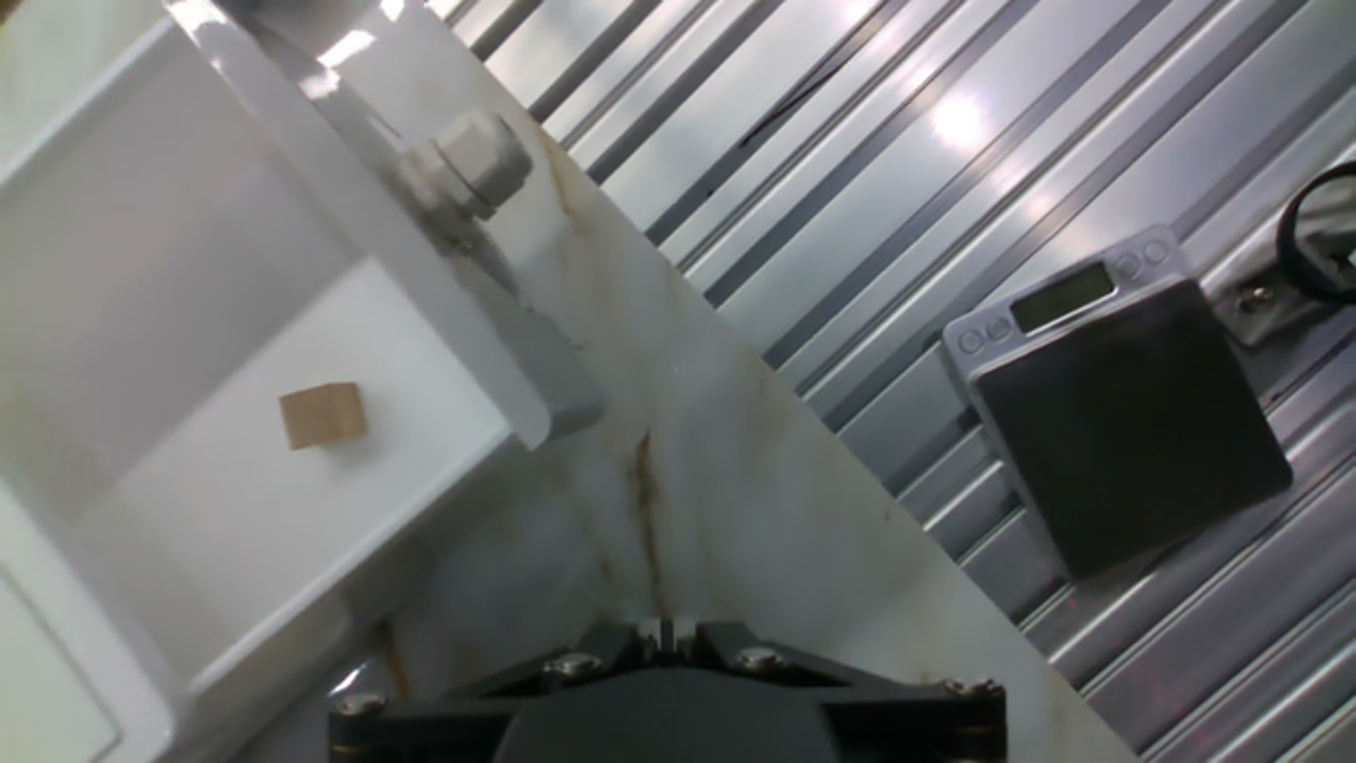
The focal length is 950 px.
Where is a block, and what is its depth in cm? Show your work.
Position in the image: (323, 410)
Opposite edges: (317, 388), (330, 442)
Size in pixels = sqrt((330 - 317)^2 + (442 - 388)^2) = 56 px
Actual size: about 1.9 cm
Distance from the camera = focal length * actual size / size in pixels = 950 * 1.9 / 56 = 32.2 cm
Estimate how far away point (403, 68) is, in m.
0.455
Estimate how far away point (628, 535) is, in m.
0.451
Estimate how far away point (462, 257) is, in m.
0.286
